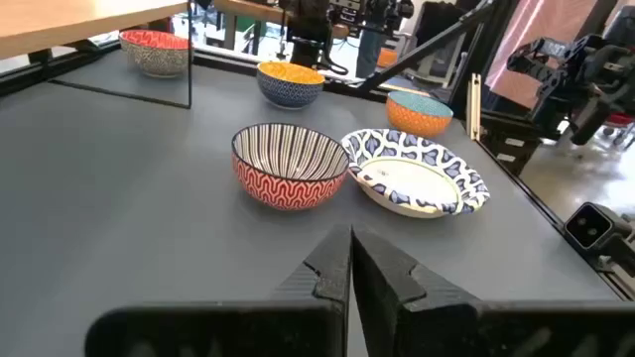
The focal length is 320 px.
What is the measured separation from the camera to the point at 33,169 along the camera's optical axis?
31.3 cm

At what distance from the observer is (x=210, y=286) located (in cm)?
25.1

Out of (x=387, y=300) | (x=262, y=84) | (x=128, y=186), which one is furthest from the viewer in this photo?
(x=262, y=84)

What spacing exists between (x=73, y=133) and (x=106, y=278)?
236 mm

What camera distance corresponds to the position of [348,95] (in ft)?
2.477

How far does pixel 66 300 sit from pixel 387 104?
526 millimetres

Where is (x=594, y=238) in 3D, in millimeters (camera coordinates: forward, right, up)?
(385, 332, -69)

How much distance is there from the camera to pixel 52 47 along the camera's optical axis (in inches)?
7.14

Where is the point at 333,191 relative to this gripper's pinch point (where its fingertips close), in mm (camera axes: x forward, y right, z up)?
(221, 4, 9)

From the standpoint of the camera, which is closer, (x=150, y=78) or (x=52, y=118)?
(x=52, y=118)

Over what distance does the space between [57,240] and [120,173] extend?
10.1 centimetres

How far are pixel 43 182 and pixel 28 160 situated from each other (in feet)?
0.151

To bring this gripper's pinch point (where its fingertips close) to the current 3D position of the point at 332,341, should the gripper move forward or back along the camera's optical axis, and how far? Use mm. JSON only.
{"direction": "back", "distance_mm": 73}

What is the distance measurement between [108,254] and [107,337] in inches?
10.38

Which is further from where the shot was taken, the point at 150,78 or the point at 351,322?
the point at 150,78

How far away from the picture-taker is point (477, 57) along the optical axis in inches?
28.39

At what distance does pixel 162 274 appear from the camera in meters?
0.249

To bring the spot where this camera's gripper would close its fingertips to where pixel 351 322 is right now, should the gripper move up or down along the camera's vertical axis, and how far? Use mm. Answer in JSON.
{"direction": "down", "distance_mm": 92}

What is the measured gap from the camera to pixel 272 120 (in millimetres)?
534

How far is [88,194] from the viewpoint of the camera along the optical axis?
301mm

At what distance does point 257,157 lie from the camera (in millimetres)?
373

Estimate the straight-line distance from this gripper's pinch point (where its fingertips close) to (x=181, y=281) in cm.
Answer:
19.1

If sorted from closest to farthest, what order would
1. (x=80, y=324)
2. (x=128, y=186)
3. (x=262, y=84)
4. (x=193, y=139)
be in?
(x=80, y=324), (x=128, y=186), (x=193, y=139), (x=262, y=84)

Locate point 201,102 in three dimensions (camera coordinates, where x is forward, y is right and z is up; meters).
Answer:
(0.544, -0.201, 0.134)

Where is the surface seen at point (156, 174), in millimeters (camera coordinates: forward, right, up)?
(349, -179, 8)

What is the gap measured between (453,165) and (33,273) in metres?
0.467

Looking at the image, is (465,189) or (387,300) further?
(465,189)
